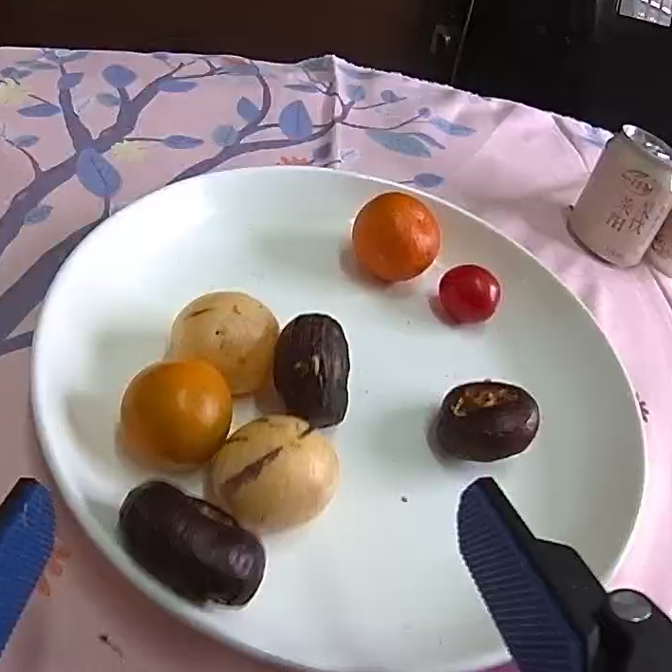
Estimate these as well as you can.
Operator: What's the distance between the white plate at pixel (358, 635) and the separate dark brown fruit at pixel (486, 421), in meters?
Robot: 0.097 m
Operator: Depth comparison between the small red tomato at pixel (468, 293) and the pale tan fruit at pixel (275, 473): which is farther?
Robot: the small red tomato
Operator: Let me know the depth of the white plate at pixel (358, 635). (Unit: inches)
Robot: 6.4 in
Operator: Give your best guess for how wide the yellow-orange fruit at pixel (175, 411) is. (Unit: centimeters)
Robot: 3.7 cm
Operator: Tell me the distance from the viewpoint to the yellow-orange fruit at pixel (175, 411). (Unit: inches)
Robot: 7.2 in
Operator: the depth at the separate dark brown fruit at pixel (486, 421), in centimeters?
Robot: 21.3 cm
